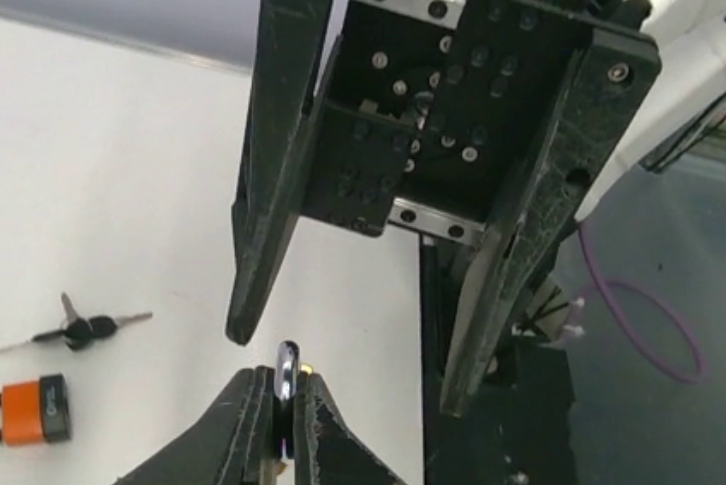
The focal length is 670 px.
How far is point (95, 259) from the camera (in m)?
0.56
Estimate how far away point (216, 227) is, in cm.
60.6
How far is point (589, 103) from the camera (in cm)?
19.8
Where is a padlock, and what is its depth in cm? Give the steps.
Pixel: (35, 412)
Edges: (9, 387), (15, 446)
Span in the image = √((15 - 9)² + (446 - 387)²) = 59 px
Actual span ≈ 4.1 cm
Distance = focal length · actual span / span in the image = 670 · 4.1 / 59 = 46.6 cm
